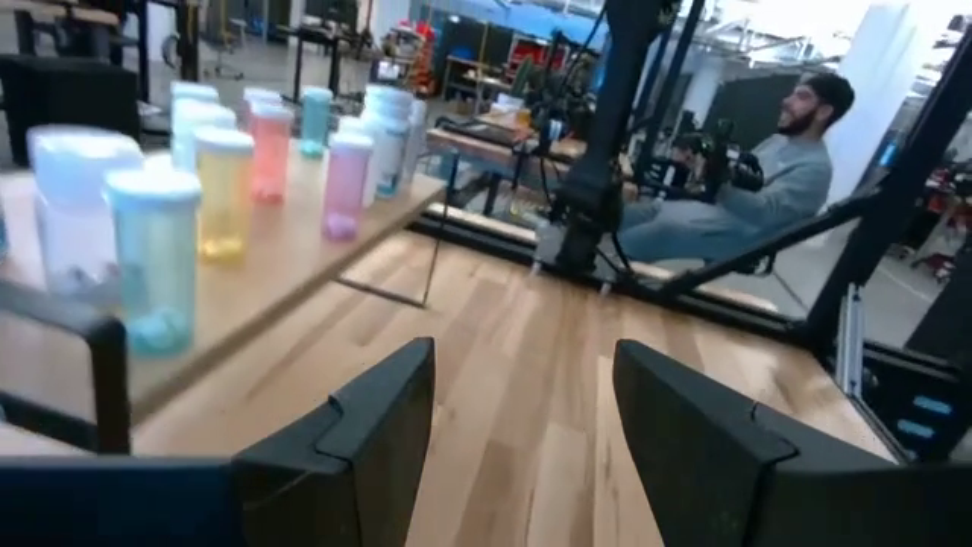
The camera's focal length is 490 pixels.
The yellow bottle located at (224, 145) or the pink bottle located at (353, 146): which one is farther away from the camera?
the pink bottle
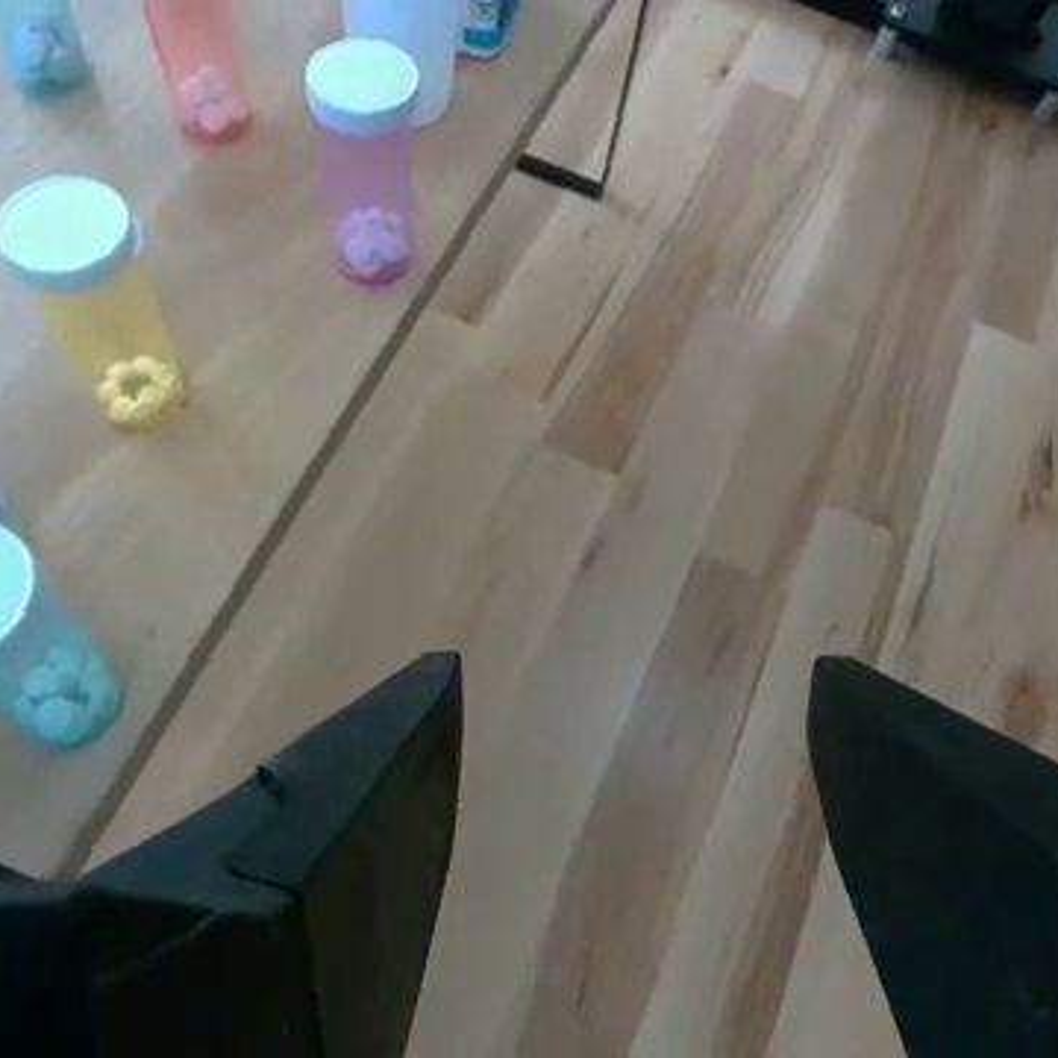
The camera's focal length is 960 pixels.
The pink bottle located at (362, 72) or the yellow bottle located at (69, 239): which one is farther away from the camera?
the pink bottle
